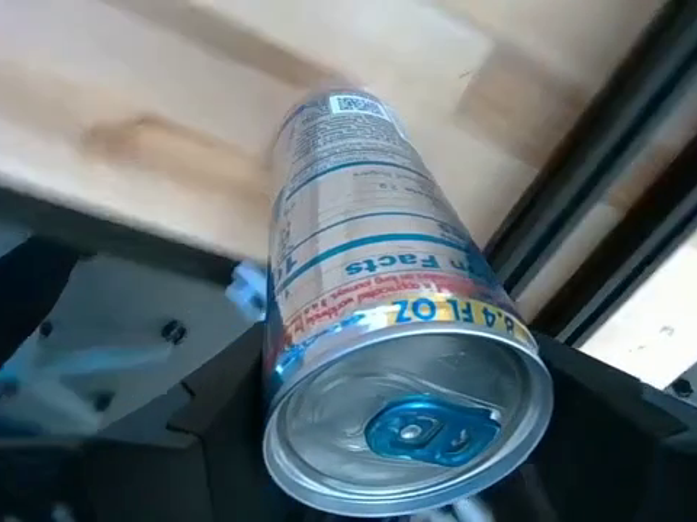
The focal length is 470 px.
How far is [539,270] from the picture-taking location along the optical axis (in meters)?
0.214

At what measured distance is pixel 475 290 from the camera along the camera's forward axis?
75mm

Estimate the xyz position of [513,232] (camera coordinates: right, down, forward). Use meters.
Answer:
(0.075, -0.013, 0.212)

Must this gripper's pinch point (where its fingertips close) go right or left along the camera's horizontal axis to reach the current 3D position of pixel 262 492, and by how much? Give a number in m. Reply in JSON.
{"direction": "left", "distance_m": 0.029}

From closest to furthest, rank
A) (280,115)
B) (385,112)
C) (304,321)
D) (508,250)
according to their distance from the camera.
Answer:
(304,321) < (385,112) < (280,115) < (508,250)

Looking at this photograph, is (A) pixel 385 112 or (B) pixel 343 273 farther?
(A) pixel 385 112

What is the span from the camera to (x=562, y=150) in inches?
7.69

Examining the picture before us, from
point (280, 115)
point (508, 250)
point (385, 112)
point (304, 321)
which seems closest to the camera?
point (304, 321)

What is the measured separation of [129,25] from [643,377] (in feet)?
1.051

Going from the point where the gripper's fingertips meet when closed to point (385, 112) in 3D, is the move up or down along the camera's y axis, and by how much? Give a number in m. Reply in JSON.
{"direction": "up", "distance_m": 0.069}

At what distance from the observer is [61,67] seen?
166mm

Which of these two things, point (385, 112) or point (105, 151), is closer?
point (385, 112)

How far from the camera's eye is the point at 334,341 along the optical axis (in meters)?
0.067

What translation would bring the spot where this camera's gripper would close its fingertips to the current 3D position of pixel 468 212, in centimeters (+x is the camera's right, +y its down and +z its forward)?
(4.1, -4.1, 10.5)

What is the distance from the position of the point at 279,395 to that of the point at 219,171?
14.1 centimetres

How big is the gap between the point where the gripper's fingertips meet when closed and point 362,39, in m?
0.114

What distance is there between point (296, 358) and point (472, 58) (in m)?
0.146

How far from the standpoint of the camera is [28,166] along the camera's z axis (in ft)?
0.611

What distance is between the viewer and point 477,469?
86mm

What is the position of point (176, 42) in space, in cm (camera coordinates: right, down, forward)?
(-5.9, -7.5, 16.3)

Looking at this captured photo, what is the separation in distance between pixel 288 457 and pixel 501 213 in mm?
168

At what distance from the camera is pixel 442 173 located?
20.1 centimetres

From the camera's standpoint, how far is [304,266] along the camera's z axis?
0.276 feet

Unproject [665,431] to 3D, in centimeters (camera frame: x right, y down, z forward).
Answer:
(4.1, 2.2, 5.9)

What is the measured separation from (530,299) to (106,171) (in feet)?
0.651

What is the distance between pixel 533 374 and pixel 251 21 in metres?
0.146
